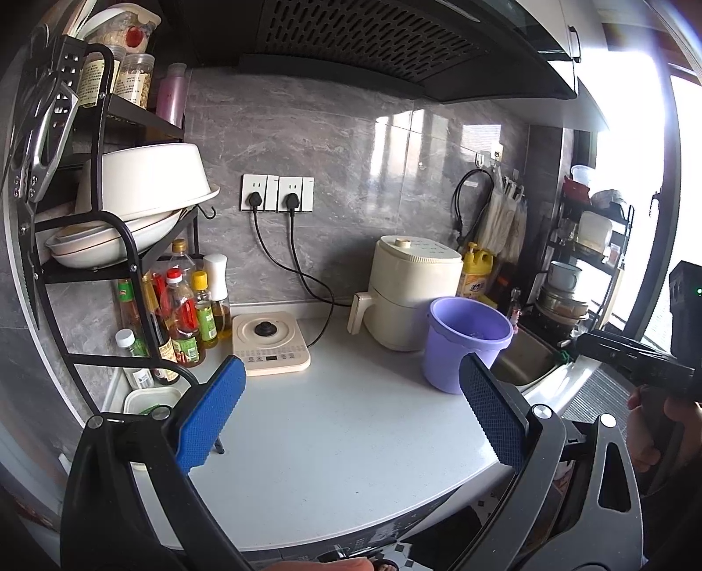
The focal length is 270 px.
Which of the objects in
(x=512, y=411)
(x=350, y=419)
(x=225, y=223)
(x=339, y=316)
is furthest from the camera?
(x=339, y=316)

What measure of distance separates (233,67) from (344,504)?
867mm

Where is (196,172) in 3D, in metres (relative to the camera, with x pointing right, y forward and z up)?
(-0.190, 0.276, 0.136)

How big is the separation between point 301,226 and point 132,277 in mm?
495

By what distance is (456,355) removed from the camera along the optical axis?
0.482 metres

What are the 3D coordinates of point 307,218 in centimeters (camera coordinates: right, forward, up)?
(-10.7, 66.6, 16.1)

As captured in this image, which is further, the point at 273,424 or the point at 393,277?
the point at 393,277

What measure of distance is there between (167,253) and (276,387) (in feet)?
1.314

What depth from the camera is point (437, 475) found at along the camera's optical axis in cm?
34.5

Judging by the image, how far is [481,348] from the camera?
44.8cm

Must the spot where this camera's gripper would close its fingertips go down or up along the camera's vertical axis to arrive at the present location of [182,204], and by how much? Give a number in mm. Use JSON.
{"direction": "up", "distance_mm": 117}

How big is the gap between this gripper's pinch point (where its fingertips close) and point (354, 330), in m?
0.554

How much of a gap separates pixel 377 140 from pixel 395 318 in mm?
459

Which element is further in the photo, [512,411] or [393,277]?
[393,277]

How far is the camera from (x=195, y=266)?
1.802ft

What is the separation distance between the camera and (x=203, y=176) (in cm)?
29.9

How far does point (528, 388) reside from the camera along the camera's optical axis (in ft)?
1.776

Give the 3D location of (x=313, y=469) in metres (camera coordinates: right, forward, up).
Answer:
(-0.057, 0.346, -0.293)

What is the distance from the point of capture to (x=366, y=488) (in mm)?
324

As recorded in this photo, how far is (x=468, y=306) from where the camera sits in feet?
2.015

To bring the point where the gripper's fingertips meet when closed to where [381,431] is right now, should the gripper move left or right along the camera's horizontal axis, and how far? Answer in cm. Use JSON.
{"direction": "right", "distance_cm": 5.6}

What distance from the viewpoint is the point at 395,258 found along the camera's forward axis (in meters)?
0.596

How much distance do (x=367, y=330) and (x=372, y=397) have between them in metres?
0.253

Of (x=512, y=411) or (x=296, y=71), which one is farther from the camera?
(x=296, y=71)

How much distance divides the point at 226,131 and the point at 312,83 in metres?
0.235

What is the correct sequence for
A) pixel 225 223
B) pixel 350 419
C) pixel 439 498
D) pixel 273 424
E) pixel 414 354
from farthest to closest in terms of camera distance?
1. pixel 414 354
2. pixel 225 223
3. pixel 350 419
4. pixel 273 424
5. pixel 439 498

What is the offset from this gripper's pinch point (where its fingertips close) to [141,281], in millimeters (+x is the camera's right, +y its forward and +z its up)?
(-207, 80, 35)
